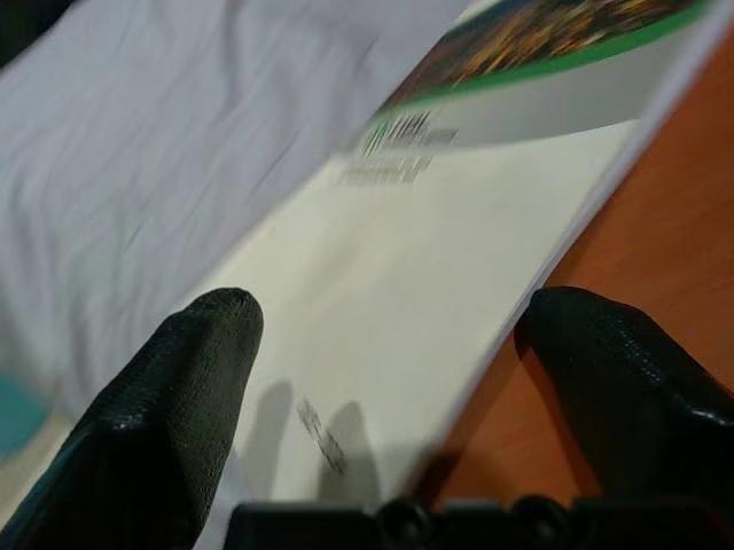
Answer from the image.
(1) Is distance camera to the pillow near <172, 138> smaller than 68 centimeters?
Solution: Yes
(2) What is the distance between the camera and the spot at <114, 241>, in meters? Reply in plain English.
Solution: The depth of the spot at <114, 241> is 0.281 meters.
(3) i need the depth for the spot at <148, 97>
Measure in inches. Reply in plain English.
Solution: Measured from the camera, the spot at <148, 97> is 13.4 inches away.
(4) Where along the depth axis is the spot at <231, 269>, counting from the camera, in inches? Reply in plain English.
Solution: Along the camera's viewing axis, the spot at <231, 269> is 9.0 inches out.
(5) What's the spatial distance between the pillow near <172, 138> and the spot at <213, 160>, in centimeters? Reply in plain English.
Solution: Straight-line distance, the pillow near <172, 138> to the spot at <213, 160>: 5.0 centimeters.
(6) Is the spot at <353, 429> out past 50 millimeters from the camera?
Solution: Yes
